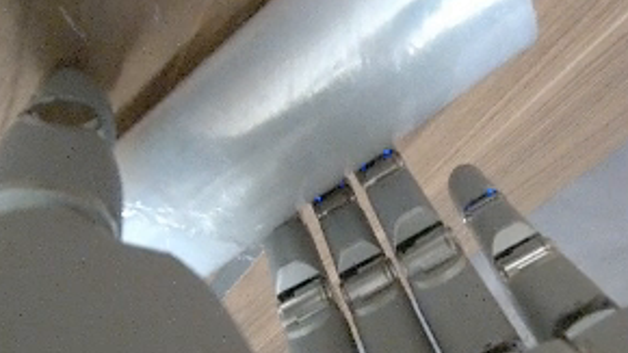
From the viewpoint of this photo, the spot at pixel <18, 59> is 12.3 cm away.
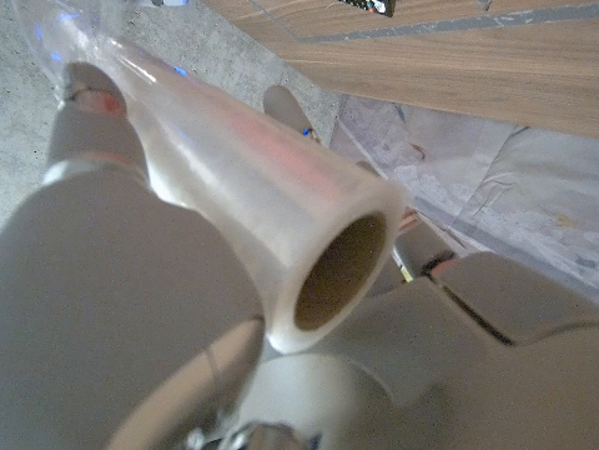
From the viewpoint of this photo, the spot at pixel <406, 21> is 35.6 cm away.
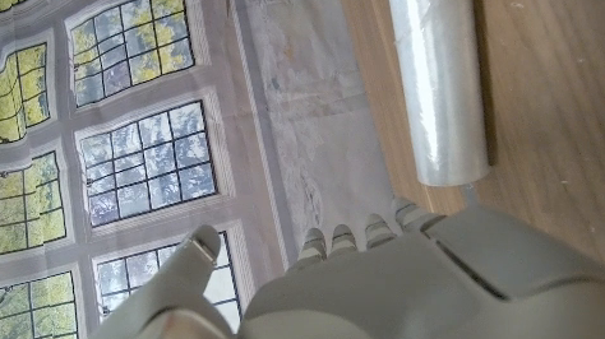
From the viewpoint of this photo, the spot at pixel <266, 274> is 48.3 cm away.
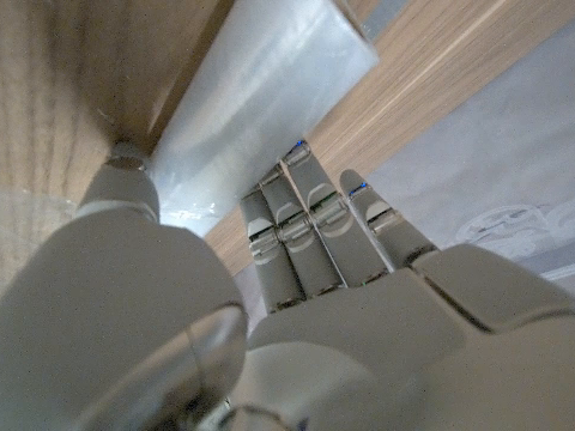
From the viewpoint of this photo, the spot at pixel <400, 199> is 40.0 cm away.
